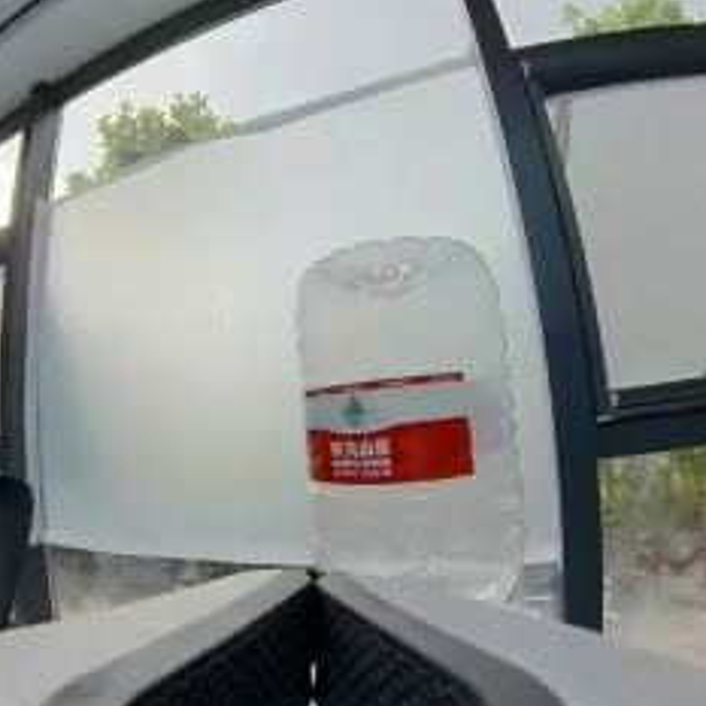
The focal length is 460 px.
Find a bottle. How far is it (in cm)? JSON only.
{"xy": [401, 328], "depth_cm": 42.3}
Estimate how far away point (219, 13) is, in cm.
131.9
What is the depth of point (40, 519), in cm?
135.7
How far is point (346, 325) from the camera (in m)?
0.447
